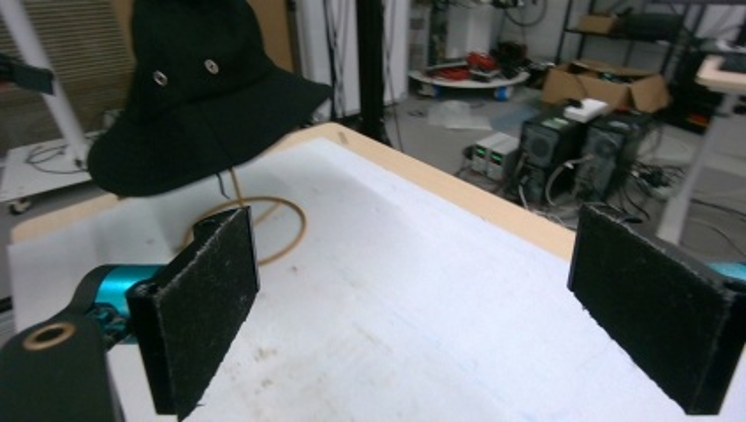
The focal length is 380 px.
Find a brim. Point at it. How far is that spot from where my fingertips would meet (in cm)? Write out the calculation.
Where the fingertips would meet: at (403, 232), depth ≈ 11.2 cm
Brim: at (152, 155), depth ≈ 31.7 cm
Forward = object depth − fingertip depth = 31.7 − 11.2 = 20.5 cm
Right of the fingertips ≈ -19.3 cm
Down from the fingertips ≈ -5.2 cm
Straight-line distance = √(forward² + right² + down²) = √(20.5² + (-19.3)² + (-5.2)²) = 28.6 cm
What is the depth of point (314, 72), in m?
2.13
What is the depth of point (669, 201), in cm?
157.8
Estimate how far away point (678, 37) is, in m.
2.33
